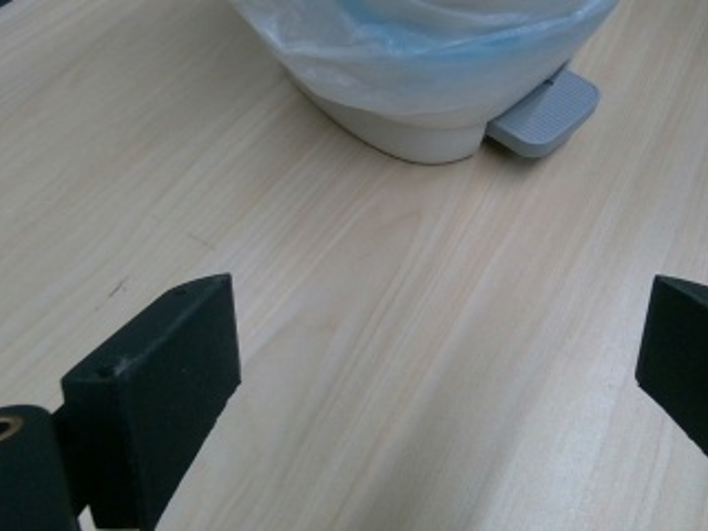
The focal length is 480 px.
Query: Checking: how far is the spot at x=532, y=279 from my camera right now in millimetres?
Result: About 242 mm
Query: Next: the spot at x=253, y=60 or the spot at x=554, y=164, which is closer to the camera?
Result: The spot at x=554, y=164
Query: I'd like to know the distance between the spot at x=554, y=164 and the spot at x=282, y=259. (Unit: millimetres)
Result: About 169 mm
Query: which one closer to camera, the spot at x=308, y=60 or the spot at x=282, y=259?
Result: The spot at x=308, y=60
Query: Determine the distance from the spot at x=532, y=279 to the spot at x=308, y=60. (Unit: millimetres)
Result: About 152 mm
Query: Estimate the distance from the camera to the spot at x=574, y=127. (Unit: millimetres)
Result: About 263 mm
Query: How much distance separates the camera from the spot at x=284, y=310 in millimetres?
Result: About 241 mm
